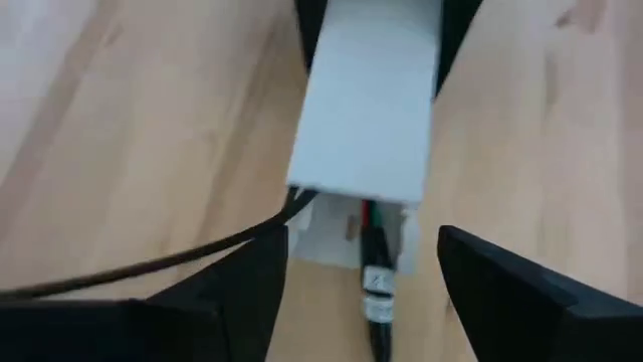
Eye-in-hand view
In image space, the end effector points at the small white tag seen at (378, 282) after moving down.
Ignoring sideways offset, the small white tag seen at (378, 282) is ahead of the fingertips along the tool axis by 34 mm.
The lateral move that lines the hand up with the small white tag seen at (378, 282) is 15 mm right.
